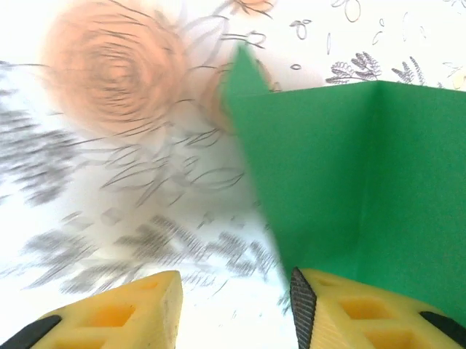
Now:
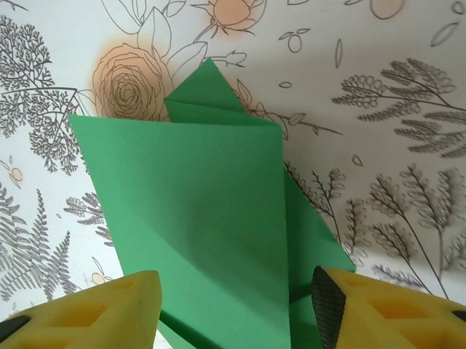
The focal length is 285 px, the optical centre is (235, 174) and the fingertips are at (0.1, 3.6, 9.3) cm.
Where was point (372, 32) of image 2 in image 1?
[346, 30]
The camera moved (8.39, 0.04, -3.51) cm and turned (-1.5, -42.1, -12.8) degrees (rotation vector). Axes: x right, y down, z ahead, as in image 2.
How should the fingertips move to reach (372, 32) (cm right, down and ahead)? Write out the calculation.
In image 1: (346, 30)
Lens distortion: small
With the camera's turn undone = (346, 30) rotated by (1.5, 42.1, 12.8) degrees = (922, -60)
Parallax in x = 922 - 372 = 550 px
Pixels from centre = 922 - 235 = 687 px
Depth = (focal length × move right - pixels from centre × move ahead) / parallax = (285 × 8.39 - 687 × (-3.51)) / 550 = (2391.15 - (-2411.37)) / 550 = 4802.52 / 550 = 8.7 cm
Right of the camera = (x - centre x) × depth / focal length = (372 - 235) × 8.7 / 285 = 4.2 cm
Down from the camera = (y - centre y) × depth / focal length = (32 - 174) × 8.7 / 285 = -4.3 cm
Offset = (right, down, depth) - fingertips = (4.2, -4.3, 8.7) - (0.1, 3.6, 9.3) = (4.1, -7.9, -0.6) cm
If I closed now, would that point be between the fingertips? no
